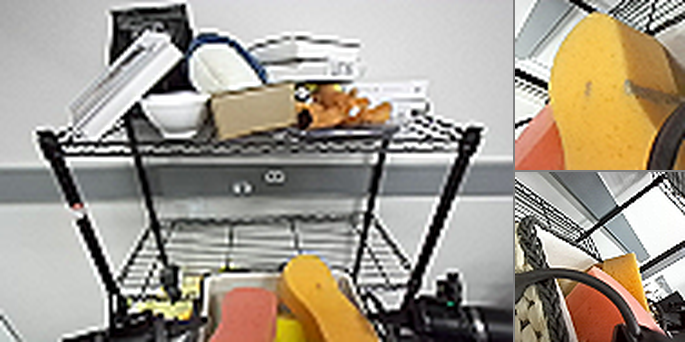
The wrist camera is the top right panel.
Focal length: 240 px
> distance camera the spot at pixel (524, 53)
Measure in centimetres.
Depth: 144.0 centimetres.
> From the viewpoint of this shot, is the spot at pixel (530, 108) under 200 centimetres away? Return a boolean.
false
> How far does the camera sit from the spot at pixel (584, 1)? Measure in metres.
About 0.895 metres.
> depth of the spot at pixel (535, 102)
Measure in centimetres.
Close to 310.6 centimetres.
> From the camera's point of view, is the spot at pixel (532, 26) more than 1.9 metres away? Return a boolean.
false
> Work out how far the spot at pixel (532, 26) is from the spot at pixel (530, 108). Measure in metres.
It's about 2.086 metres.
